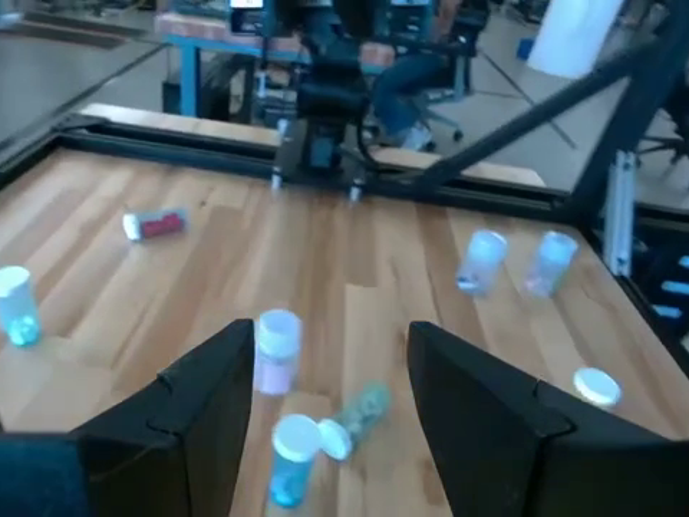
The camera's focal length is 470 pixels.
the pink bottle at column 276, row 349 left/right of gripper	left
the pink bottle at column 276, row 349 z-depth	32.6 cm
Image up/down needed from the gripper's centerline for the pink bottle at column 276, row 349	down
